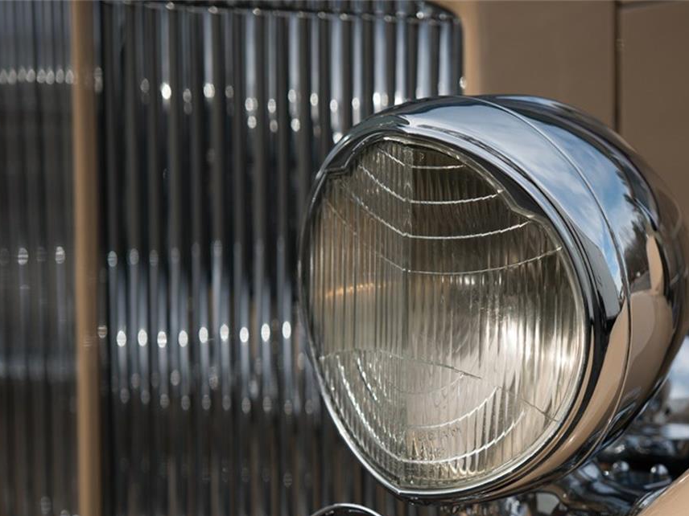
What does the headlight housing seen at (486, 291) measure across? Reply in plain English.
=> The breadth of the headlight housing seen at (486, 291) is about 26.0 cm.
